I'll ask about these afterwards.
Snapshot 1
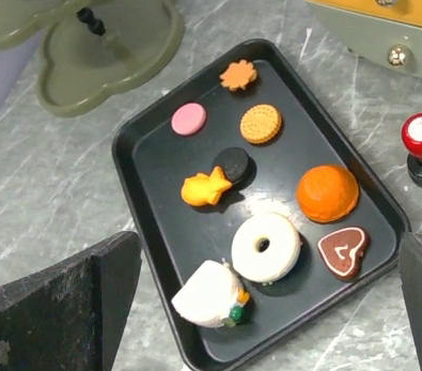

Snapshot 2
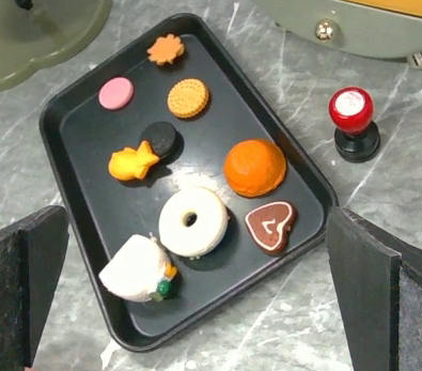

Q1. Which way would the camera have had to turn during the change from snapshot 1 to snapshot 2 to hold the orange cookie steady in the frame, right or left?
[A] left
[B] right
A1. [A]

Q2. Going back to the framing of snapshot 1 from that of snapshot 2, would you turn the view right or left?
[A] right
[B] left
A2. [B]

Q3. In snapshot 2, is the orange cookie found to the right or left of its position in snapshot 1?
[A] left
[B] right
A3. [A]

